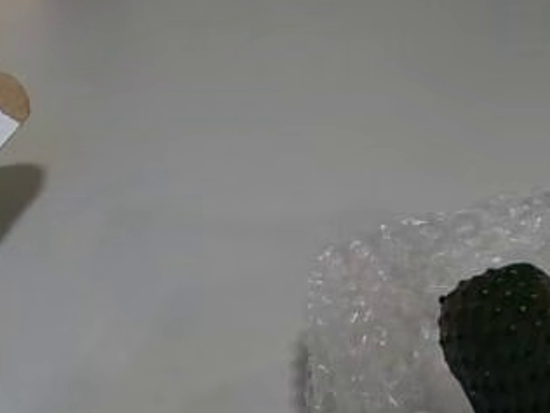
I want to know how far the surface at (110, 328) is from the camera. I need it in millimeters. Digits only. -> 188
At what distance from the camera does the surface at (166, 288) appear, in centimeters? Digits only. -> 20
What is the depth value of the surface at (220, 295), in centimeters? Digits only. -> 20
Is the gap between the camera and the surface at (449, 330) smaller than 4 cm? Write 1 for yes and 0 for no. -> 0
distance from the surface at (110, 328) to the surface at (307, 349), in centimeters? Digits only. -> 5
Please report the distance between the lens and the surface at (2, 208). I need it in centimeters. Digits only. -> 24
